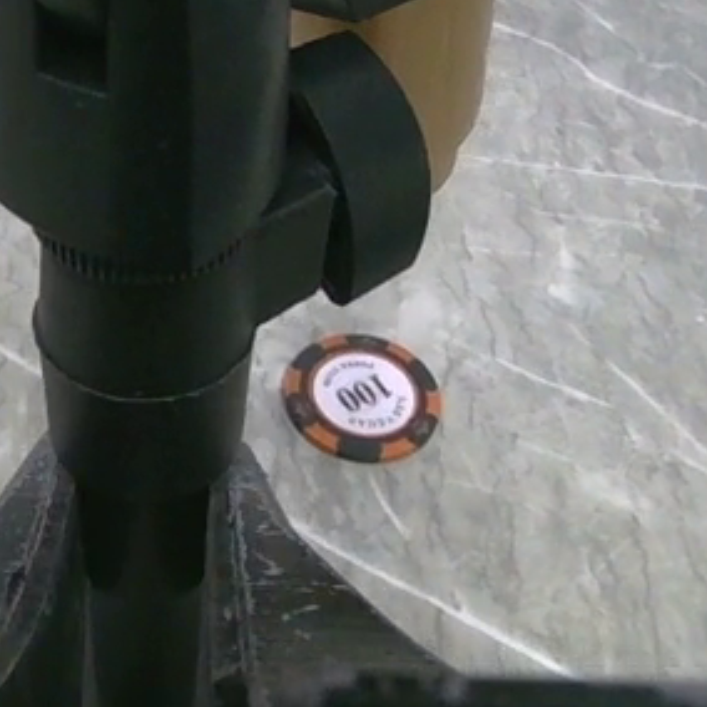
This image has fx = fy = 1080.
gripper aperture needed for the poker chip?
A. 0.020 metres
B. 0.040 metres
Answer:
B
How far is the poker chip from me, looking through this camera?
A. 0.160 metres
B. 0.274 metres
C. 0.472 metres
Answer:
B
